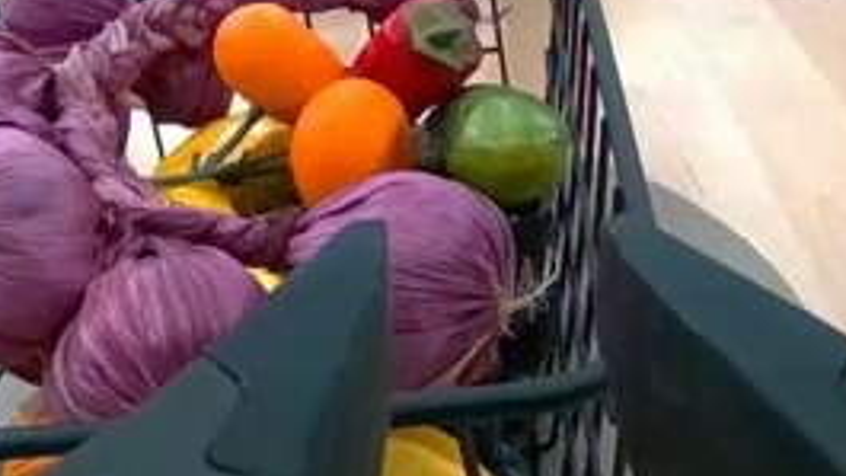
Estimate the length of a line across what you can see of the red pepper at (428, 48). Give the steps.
Physical span ≈ 3.4 cm
Edge pixels: (388, 89), (462, 14)
Span in the image = √((462 - 388)² + (89 - 14)²) = 105 px
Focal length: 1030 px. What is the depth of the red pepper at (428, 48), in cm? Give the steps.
Distance from the camera = focal length × physical span / span in the image = 1030 × 3.4 / 105 = 33.4 cm
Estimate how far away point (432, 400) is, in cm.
15.9
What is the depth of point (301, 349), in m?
0.07
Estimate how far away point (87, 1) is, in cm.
38.3
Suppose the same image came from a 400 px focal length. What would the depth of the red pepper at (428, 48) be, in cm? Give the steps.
Distance from the camera = focal length × physical span / span in the image = 400 × 3.4 / 105 = 13.0 cm
